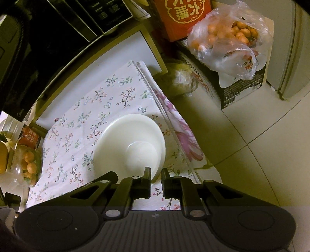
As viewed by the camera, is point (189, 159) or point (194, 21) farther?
point (194, 21)

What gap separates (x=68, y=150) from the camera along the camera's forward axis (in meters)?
0.32

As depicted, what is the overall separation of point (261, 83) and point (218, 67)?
12.96 inches

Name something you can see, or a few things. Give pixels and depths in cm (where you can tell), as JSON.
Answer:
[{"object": "white round plate", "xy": [126, 143], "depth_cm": 20.9}, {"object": "glass jar", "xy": [27, 164]}]

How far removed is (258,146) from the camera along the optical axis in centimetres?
42.9

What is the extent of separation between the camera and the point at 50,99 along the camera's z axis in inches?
14.10

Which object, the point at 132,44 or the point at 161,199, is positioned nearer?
the point at 161,199

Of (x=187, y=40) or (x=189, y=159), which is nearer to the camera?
(x=189, y=159)

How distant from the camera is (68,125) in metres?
0.37

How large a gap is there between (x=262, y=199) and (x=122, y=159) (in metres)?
0.47

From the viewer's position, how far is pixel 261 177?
38.6 cm

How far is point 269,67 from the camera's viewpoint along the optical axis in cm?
39.4

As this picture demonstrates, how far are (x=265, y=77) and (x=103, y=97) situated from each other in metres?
0.63

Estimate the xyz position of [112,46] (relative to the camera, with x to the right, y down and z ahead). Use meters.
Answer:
(-0.118, -0.241, 0.320)

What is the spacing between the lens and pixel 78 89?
1.236 feet

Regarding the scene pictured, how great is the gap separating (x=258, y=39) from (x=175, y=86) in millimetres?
385

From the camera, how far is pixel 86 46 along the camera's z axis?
0.26 meters

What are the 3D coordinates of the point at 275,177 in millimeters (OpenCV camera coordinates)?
(419, 146, 359)
